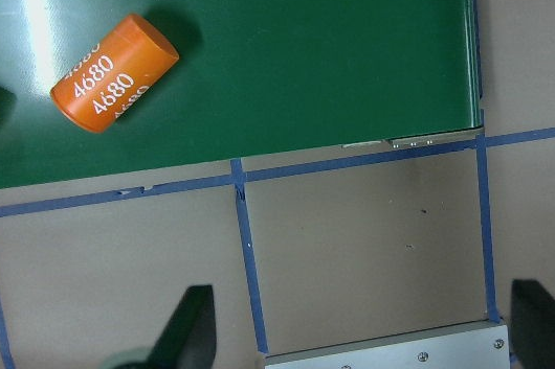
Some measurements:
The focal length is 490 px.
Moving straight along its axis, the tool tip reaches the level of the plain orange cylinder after 19.2 cm.
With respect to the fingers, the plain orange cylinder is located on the left.
